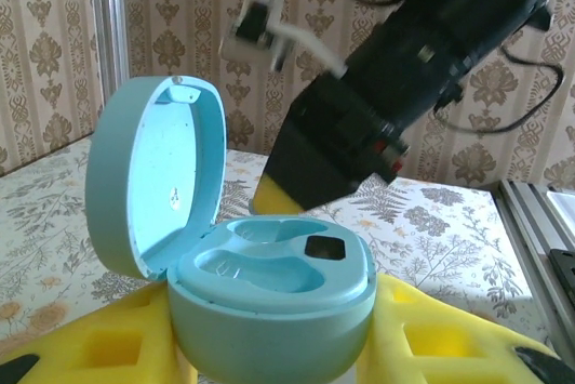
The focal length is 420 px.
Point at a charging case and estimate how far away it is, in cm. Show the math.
Location: (271, 294)
Edge pixels: (100, 120), (344, 371)
Apparent size = sqrt((344 - 100)**2 + (371 - 120)**2) = 350 px
True size ~ 5.9 cm
Distance from the camera = focal length * true size / apparent size = 420 * 5.9 / 350 = 7.1 cm
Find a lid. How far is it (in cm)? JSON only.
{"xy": [157, 157], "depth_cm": 9.8}
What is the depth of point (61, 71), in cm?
72.6
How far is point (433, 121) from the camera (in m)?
0.698
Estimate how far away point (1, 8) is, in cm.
59.8
